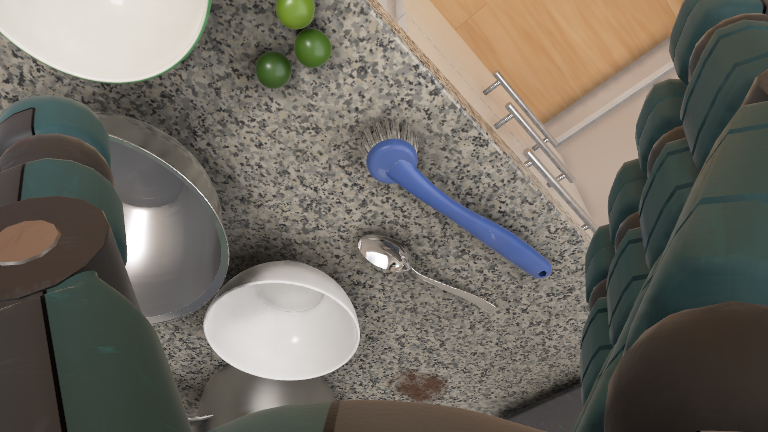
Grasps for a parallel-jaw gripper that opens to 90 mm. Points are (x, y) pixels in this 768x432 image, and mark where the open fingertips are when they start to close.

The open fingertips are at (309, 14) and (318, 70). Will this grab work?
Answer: Yes

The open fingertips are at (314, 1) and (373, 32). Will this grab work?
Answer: No

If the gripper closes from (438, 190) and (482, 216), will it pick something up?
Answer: No

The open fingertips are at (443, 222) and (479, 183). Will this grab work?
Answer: Yes

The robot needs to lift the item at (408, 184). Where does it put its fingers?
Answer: [[433, 214], [479, 183]]

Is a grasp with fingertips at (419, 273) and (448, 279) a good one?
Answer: No

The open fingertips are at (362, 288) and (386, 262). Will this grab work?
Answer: No

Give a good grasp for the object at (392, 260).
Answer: [[404, 279], [429, 251]]

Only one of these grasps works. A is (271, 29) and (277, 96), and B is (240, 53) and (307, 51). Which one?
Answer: A

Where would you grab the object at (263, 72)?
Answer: [[244, 51], [305, 76]]

